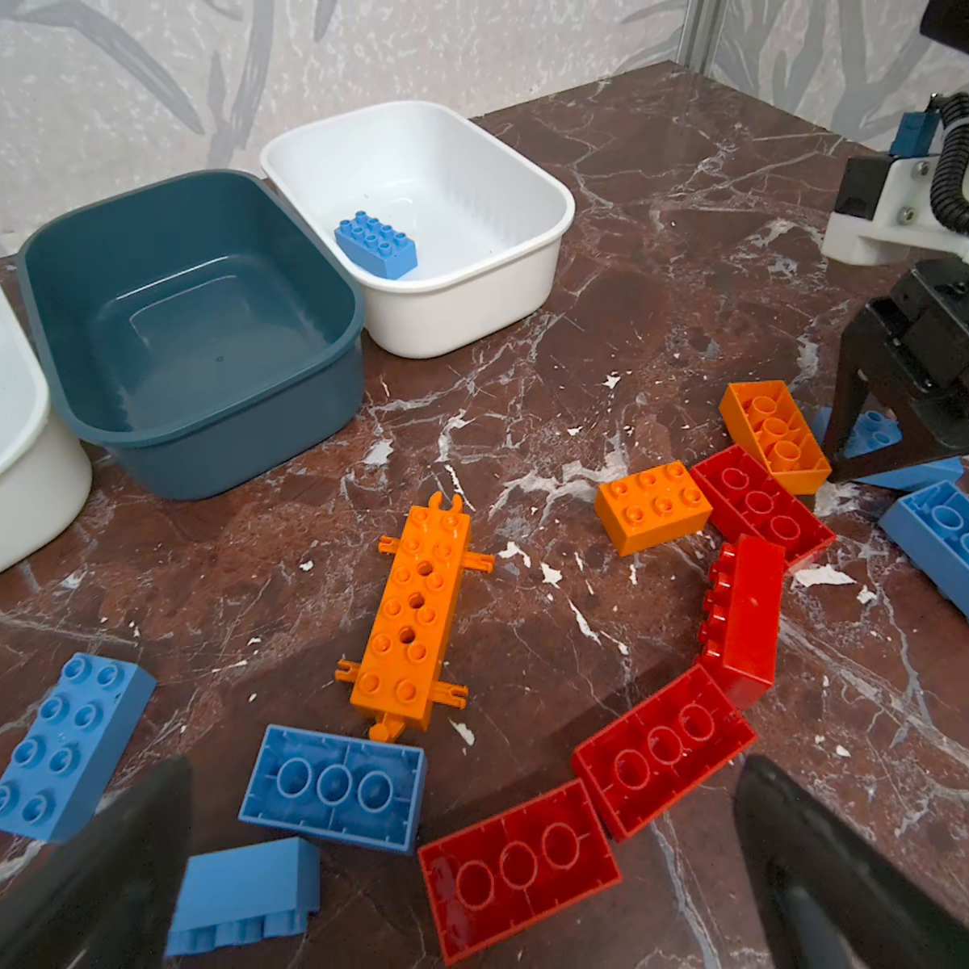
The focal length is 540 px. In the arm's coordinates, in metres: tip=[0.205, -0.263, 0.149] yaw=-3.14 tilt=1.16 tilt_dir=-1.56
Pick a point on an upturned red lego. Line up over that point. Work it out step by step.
Upturned red lego: at (519, 865)
Spot straight below the gripper: (465, 879)
Gap right in the picture ≈ 0.019 m
Gap up in the picture ≈ 0.004 m
Picture right, in the arm's axes = (cos(yaw), sin(yaw)) = (cos(-3.14), sin(-3.14)) = (-1.000, -0.002)
Picture up, in the arm's axes = (-sin(yaw), cos(yaw)) = (0.002, -1.000)
Move = gap right · picture right + gap up · picture up = 0.019 · (-1.000, -0.002) + 0.004 · (0.002, -1.000) = (-0.019, -0.004) m
Goal = tip + move = (0.205, -0.263) + (-0.019, -0.004) = (0.186, -0.267) m
Distance to move = √((-0.019)² + (-0.004)²) = 0.019 m
Lined up before moving (within 0.02 m)? 0.019 < 0.02, so yes
